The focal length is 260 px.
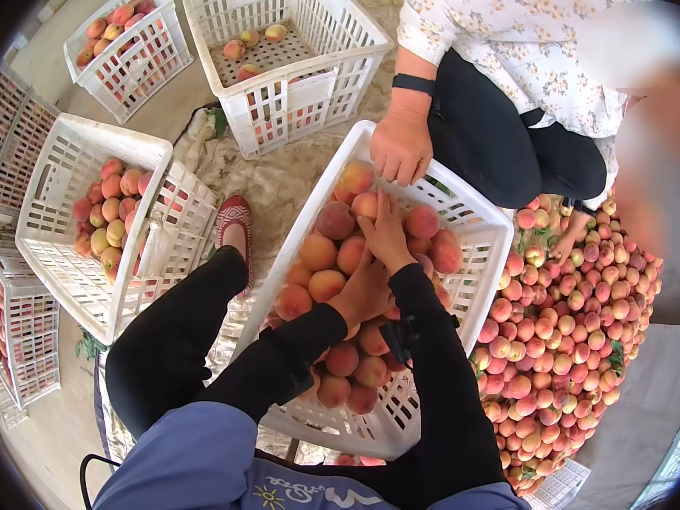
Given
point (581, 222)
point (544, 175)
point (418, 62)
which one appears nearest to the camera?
point (418, 62)

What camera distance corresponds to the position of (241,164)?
0.62 metres

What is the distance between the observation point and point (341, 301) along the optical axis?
0.39 metres

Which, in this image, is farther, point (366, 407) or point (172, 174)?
point (366, 407)

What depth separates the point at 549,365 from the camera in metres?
0.60

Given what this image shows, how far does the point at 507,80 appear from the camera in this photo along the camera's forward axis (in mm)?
314

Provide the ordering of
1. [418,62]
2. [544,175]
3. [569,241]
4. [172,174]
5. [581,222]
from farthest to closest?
[569,241] → [581,222] → [544,175] → [172,174] → [418,62]

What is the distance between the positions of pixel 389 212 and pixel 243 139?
37.4 centimetres

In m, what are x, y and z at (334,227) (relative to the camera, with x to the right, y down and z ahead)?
(-0.009, -0.048, 0.465)

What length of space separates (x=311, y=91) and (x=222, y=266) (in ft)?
1.27

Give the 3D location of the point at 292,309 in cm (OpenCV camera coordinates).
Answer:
(-8.2, 9.4, 43.7)

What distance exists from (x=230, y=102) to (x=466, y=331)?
0.57 m

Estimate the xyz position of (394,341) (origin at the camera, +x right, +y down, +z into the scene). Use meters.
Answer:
(0.085, 0.135, 0.385)

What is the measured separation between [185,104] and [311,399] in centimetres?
87.9

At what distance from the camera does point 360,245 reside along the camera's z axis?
0.47 meters

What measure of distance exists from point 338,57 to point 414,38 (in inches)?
5.67

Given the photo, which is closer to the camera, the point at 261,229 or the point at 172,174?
the point at 172,174

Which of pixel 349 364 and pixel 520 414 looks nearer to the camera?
pixel 349 364

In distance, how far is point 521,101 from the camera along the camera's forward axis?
1.097ft

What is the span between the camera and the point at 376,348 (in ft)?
1.59

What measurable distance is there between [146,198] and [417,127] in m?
0.42

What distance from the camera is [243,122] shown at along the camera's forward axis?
445 mm

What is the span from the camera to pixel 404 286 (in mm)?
365
